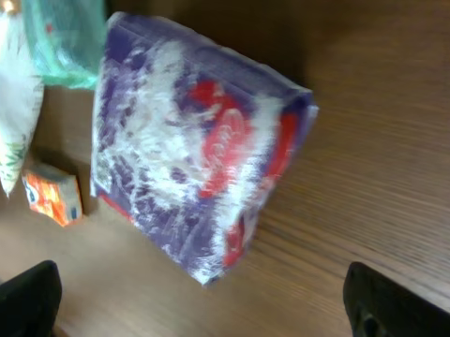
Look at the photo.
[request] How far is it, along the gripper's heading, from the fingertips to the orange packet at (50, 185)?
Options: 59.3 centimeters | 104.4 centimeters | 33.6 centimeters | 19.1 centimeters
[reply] 19.1 centimeters
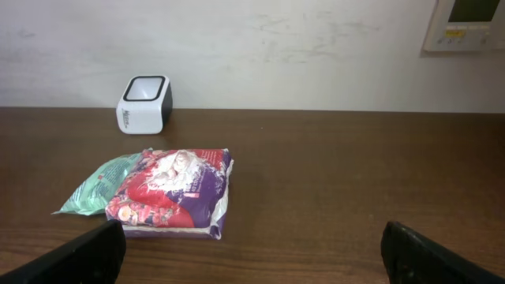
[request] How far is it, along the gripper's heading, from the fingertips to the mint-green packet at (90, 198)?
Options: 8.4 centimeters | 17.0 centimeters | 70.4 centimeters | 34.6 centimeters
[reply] 17.0 centimeters
